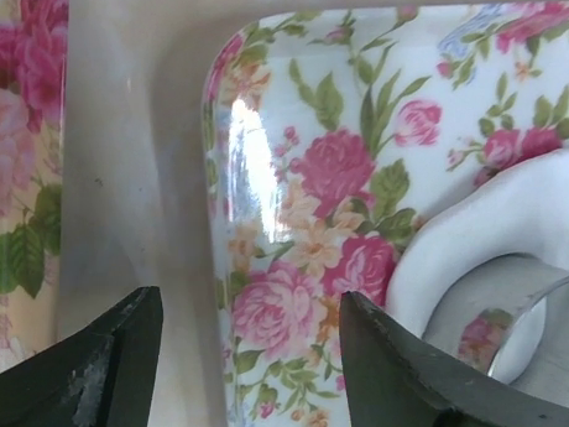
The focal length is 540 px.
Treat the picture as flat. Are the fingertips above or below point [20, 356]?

Above.

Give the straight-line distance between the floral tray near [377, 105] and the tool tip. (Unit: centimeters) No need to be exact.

Approximately 8 cm.

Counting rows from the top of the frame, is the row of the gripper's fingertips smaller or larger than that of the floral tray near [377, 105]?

Larger.

